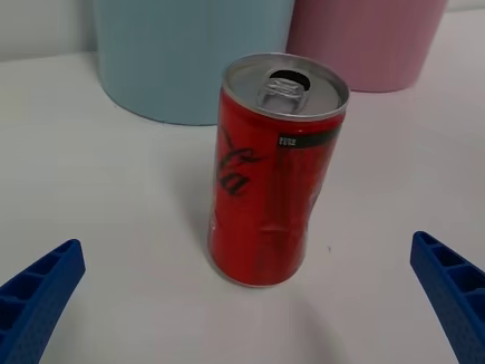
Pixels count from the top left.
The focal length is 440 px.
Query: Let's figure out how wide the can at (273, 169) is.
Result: About 4.6 centimetres
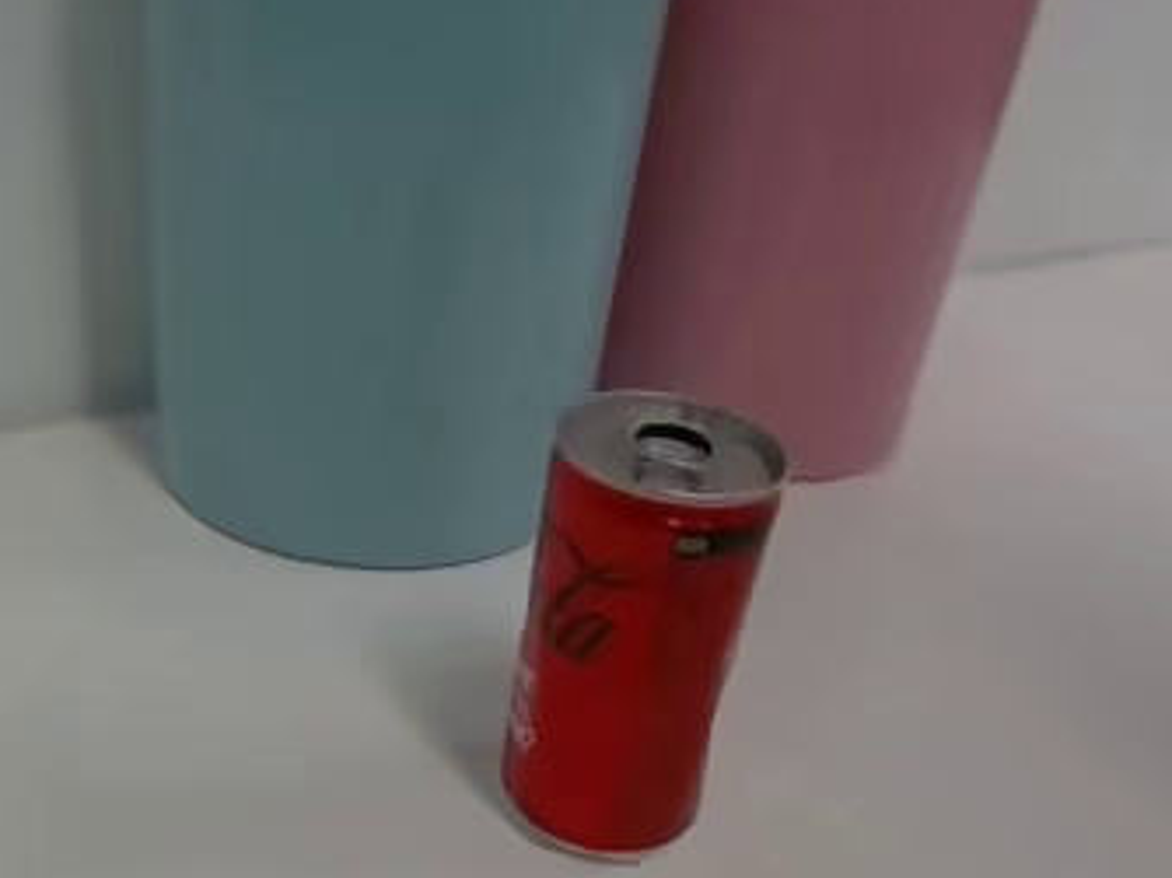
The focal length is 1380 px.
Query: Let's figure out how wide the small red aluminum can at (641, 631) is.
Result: About 4.6 centimetres
